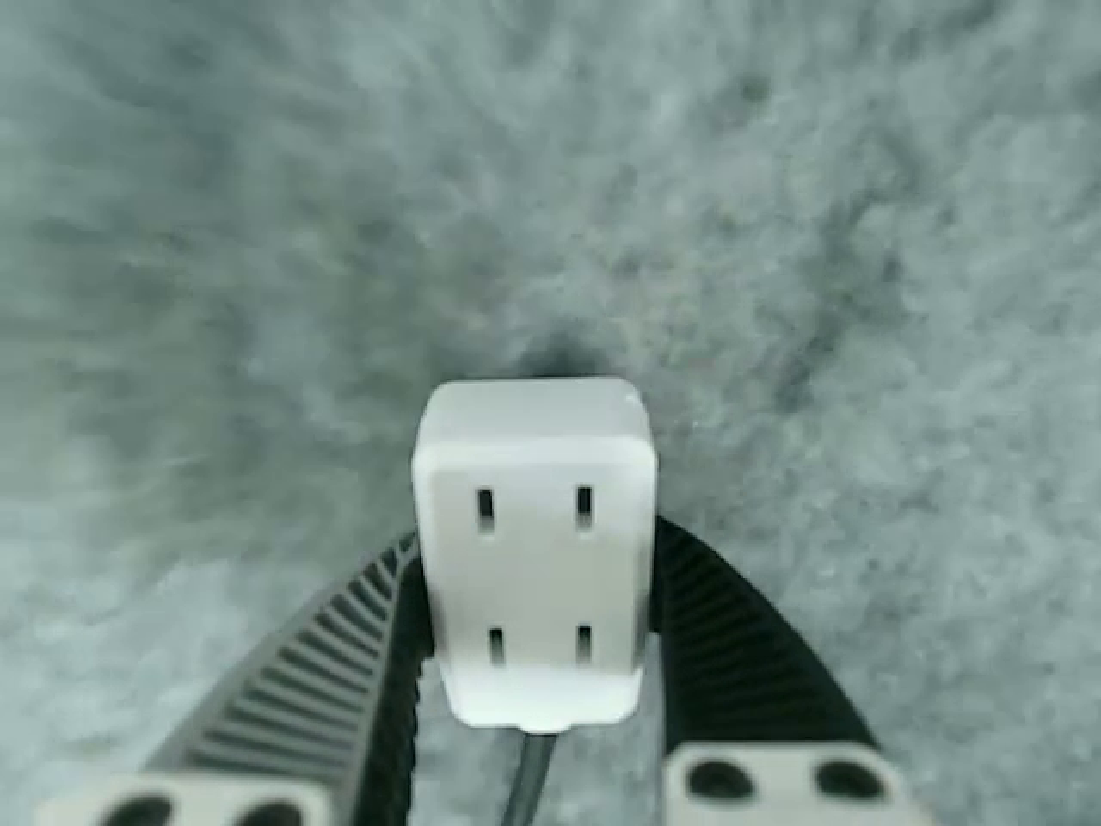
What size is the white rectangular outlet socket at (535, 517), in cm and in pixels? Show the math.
True size ≈ 5.3 cm
Edge pixels: (535, 381), (535, 732)
Apparent size = 732 − 381 = 351 px
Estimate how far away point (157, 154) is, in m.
0.12
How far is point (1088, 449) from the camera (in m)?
0.12
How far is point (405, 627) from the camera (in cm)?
10.1
